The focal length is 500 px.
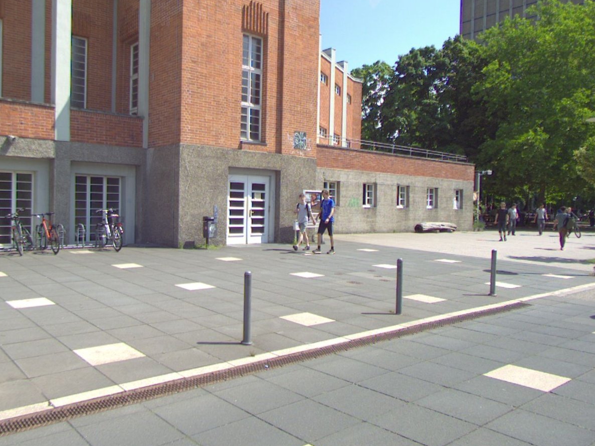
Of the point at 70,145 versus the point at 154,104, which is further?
the point at 154,104

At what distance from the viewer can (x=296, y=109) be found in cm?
1810

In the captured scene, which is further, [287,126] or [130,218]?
[287,126]

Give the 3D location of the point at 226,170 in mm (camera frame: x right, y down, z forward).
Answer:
(-2292, -1640, 15869)

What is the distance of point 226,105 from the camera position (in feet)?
52.2

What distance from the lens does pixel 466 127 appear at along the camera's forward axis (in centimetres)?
4840

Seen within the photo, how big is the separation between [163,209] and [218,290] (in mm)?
7576

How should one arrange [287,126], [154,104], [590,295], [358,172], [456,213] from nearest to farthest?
[590,295]
[154,104]
[287,126]
[358,172]
[456,213]

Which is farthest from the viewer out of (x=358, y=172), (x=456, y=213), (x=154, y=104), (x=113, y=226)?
(x=456, y=213)

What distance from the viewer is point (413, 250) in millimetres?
17194

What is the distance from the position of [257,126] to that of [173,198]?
14.1 ft

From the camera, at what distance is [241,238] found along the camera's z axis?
17002mm

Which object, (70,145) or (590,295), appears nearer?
(590,295)

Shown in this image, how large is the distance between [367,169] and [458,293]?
55.4ft

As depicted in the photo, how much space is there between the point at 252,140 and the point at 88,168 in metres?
5.58

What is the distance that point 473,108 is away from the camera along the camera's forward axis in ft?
155

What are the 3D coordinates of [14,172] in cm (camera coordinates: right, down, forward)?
(-846, -147, 1386)

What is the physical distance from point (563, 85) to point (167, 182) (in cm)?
3520

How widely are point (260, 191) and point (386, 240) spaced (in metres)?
6.22

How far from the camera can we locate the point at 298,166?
18.3m

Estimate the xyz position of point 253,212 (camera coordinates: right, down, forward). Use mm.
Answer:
(-1878, -428, 20700)

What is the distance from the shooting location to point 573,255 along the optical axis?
1864 centimetres

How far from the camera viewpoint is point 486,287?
34.6 feet
